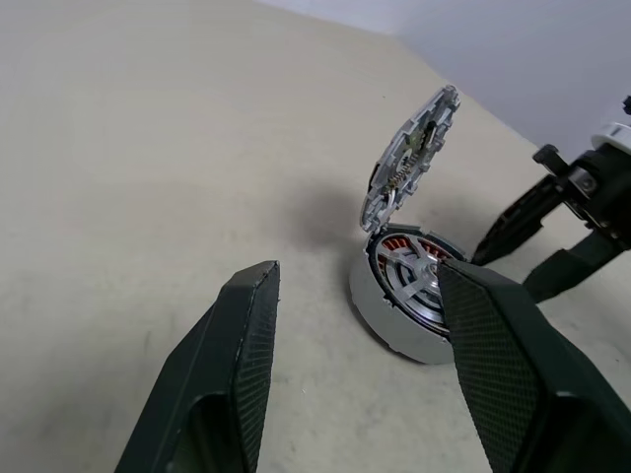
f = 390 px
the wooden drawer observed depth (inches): Not in view.
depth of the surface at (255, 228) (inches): 10.3
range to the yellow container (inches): No yellow container visible.
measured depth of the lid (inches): 8.9
